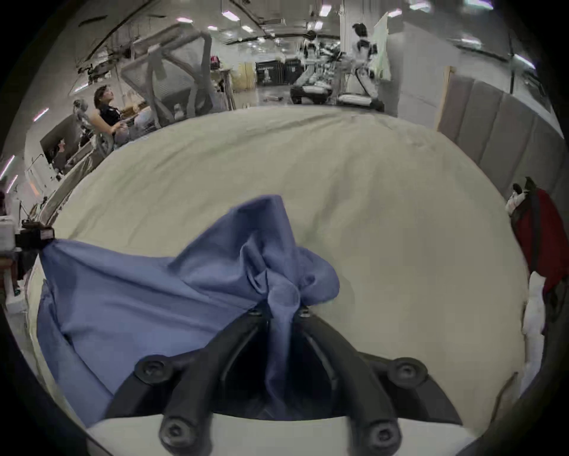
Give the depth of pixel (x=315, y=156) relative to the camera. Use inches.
10.7 inches
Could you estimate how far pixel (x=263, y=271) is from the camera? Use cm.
12.1 centimetres
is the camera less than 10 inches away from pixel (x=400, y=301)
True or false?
true
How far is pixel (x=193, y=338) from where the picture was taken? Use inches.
3.9 inches
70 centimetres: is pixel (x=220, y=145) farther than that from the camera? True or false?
false
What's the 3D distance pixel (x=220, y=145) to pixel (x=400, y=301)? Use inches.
16.3 inches
